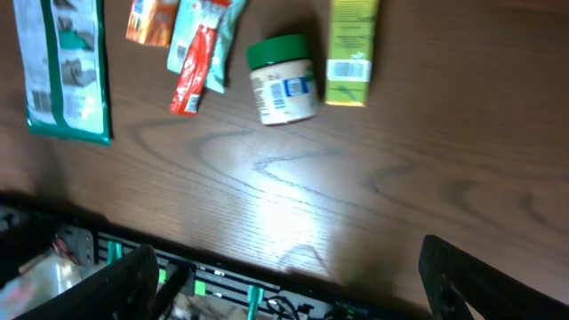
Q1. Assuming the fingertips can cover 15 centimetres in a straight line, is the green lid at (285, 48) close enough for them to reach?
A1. nope

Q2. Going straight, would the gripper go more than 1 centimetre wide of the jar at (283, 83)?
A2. yep

